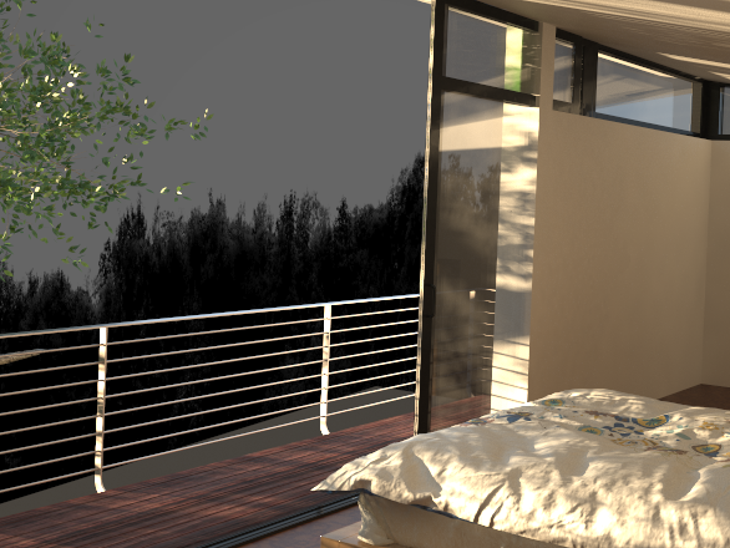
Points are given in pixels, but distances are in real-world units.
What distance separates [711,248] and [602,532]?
5.89m

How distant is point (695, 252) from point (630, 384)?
1493mm

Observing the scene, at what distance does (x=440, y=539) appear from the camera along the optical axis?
12.0 feet

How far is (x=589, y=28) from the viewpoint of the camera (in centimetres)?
606

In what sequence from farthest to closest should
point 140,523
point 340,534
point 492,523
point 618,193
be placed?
point 618,193
point 140,523
point 340,534
point 492,523

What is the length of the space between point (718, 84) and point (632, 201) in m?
1.91

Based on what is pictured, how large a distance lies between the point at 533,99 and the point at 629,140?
135 centimetres

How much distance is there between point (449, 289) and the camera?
18.7 ft

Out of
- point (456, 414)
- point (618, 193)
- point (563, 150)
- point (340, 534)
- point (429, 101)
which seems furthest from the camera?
point (618, 193)

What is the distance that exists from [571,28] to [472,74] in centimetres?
92

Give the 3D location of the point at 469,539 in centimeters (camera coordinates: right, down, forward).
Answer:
(34, 86, 359)

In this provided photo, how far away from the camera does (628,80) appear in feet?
24.5

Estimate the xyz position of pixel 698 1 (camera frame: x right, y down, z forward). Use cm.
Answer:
(129, -105, 411)

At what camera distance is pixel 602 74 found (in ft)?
23.4

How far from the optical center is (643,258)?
25.1 ft

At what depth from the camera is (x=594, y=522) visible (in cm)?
331

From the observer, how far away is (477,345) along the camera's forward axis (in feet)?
19.6

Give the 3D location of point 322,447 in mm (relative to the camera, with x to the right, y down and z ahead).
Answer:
(-233, 964, 6258)

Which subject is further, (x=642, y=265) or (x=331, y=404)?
(x=331, y=404)

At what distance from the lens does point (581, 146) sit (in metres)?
6.75

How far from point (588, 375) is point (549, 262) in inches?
38.1

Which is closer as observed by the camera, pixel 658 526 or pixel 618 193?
pixel 658 526

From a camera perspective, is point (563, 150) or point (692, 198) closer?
point (563, 150)
